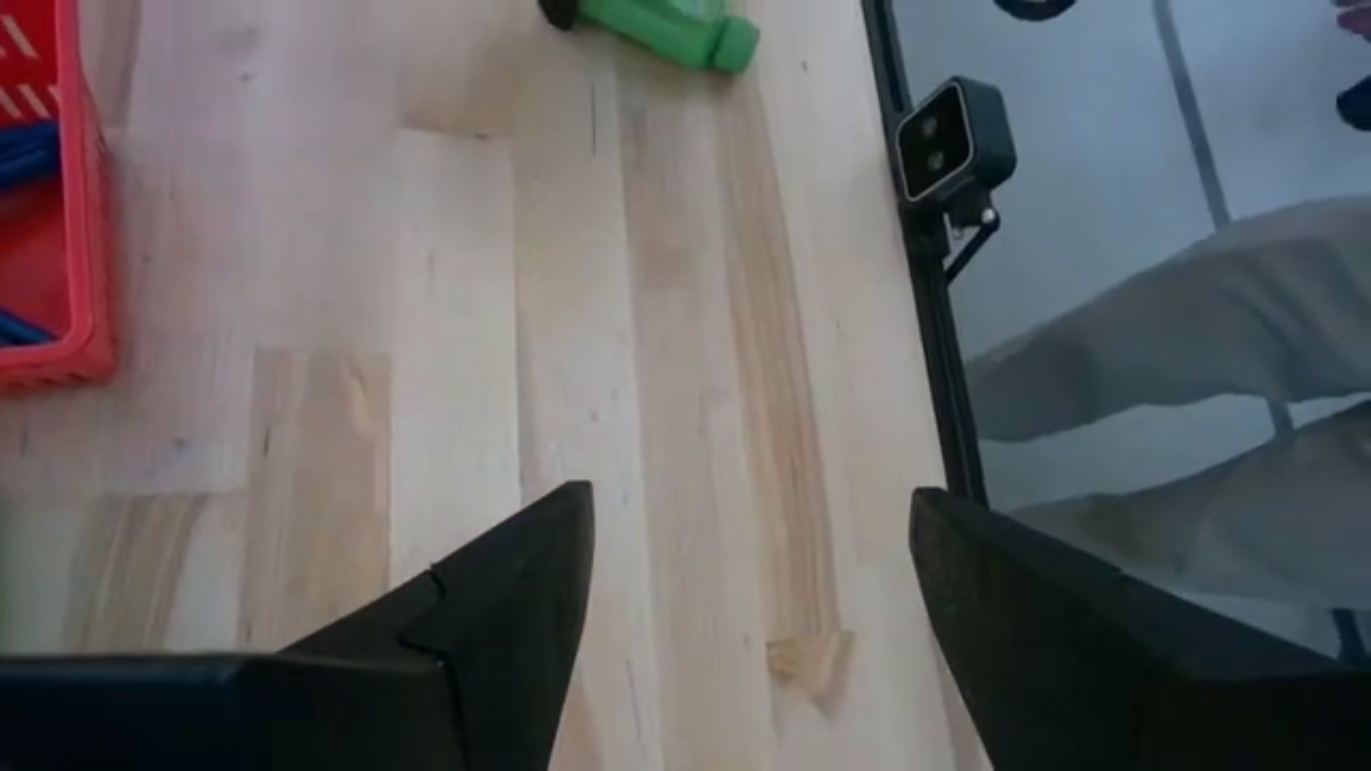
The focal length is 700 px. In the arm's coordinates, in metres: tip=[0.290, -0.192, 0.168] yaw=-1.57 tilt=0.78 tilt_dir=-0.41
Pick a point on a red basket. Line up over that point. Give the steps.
Red basket: at (48, 238)
Where the gripper would land: (559, 590)
Error right in the image ≈ -0.172 m
Error up in the image ≈ 0.102 m
Image right, in the arm's axes = (cos(yaw), sin(yaw)) = (cos(-1.57), sin(-1.57)) = (0.001, -1.000)
Image up, in the arm's axes = (-sin(yaw), cos(yaw)) = (1.000, 0.001)
Move = error right * image right + error up * image up = -0.172 * (0.001, -1.000) + 0.102 * (1.000, 0.001) = (0.102, 0.172) m
Target = tip + move = (0.290, -0.192) + (0.102, 0.172) = (0.392, -0.020) m
Length of the move = sqrt(0.102^2 + 0.172^2) = 0.200 m
Lined up to begin with (within 0.02 m)? 0.200 >= 0.02, so no
